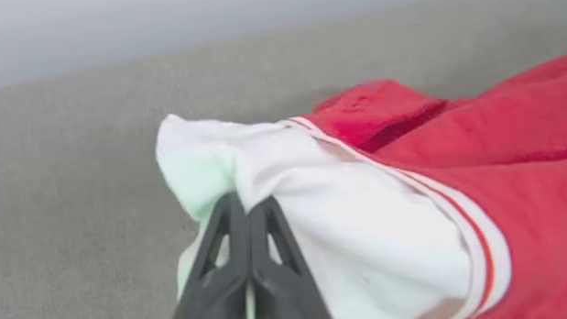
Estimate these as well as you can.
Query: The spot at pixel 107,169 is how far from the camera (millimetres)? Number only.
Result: 363
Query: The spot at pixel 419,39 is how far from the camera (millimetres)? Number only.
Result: 455
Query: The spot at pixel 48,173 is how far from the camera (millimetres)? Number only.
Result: 357
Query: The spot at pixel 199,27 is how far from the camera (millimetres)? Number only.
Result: 531
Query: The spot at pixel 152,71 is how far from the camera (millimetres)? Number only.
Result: 406
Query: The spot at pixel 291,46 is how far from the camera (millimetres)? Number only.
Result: 434
